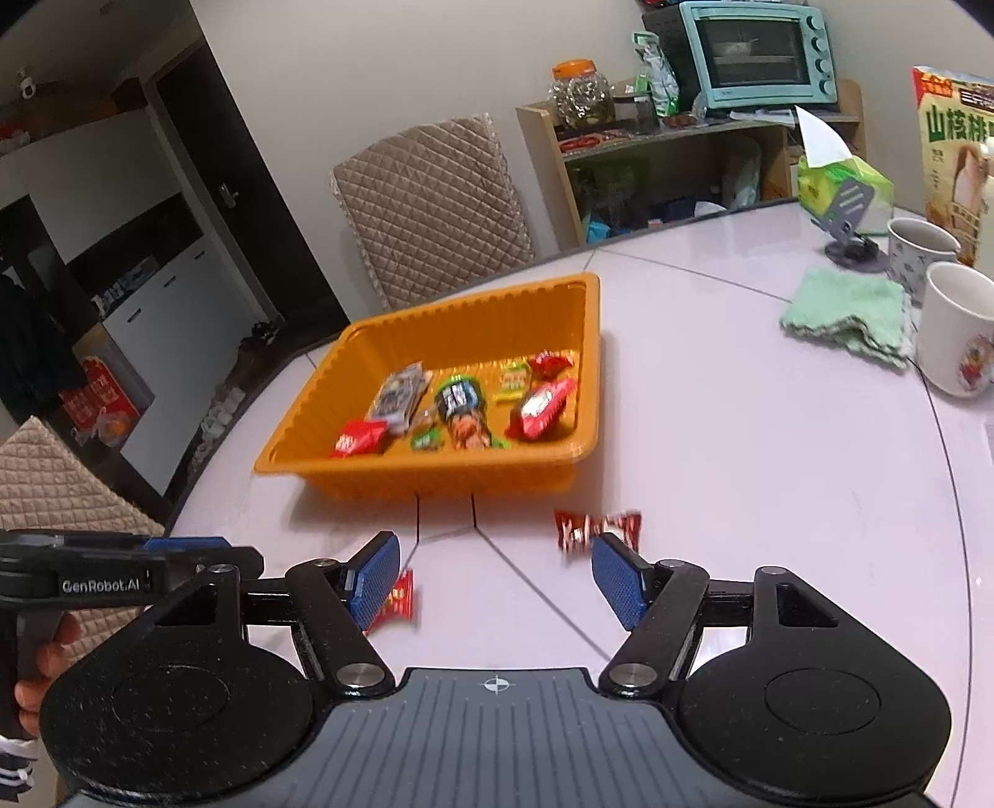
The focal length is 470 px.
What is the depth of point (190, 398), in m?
2.14
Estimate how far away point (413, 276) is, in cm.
117.5
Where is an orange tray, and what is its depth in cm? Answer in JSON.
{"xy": [553, 315], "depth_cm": 41.6}
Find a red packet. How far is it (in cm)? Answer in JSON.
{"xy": [578, 528], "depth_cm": 27.9}
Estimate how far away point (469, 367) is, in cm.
46.7
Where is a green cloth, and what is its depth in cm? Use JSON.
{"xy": [857, 312], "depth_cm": 30.2}
